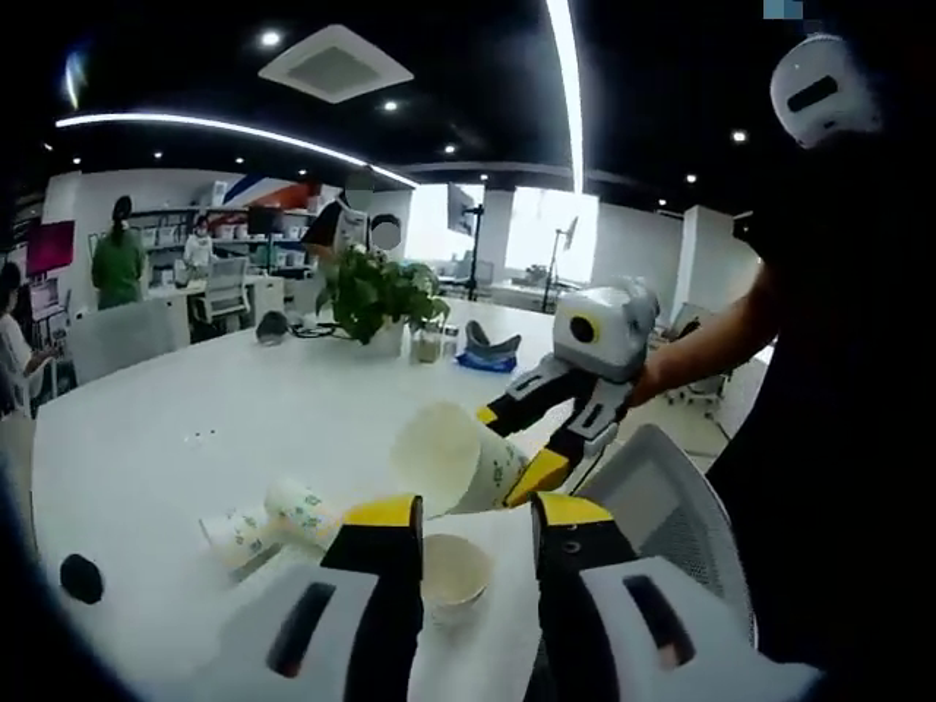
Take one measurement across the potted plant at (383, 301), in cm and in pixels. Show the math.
Actual span ≈ 25.0 cm
Opposite edges: (371, 344), (395, 262)
Span in pixels = √((395 − 371)² + (344 − 262)²) = 85 px
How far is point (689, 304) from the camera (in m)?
2.852
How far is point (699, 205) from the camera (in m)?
3.592
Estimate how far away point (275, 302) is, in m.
2.757
